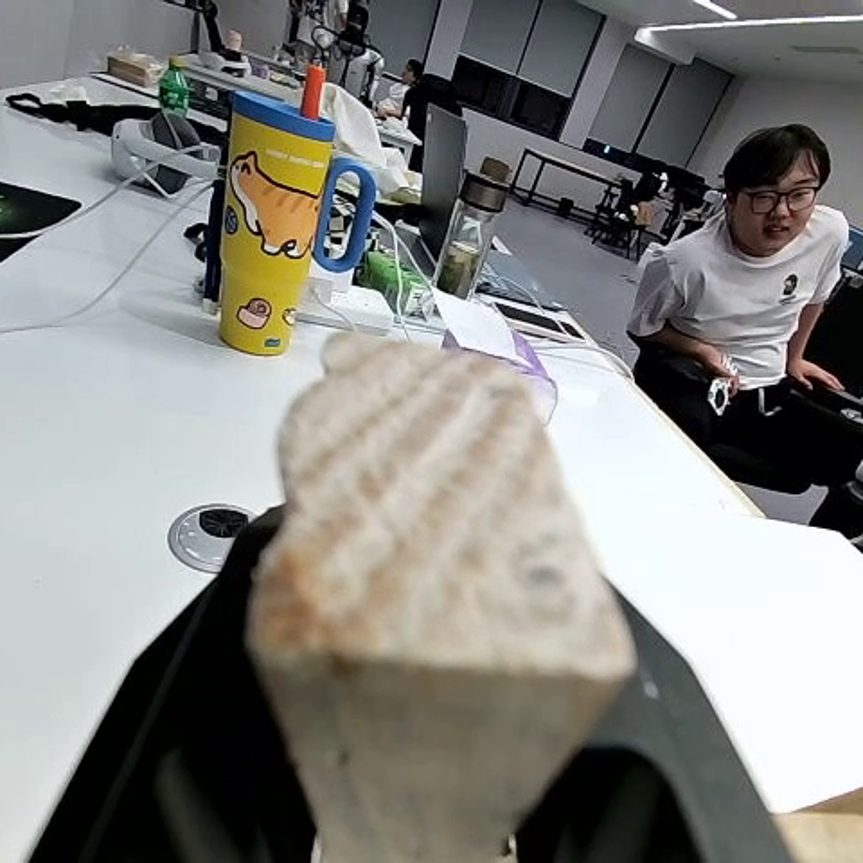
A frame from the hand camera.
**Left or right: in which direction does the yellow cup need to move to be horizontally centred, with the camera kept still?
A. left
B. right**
B. right

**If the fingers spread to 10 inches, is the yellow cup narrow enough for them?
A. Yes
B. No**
A. Yes

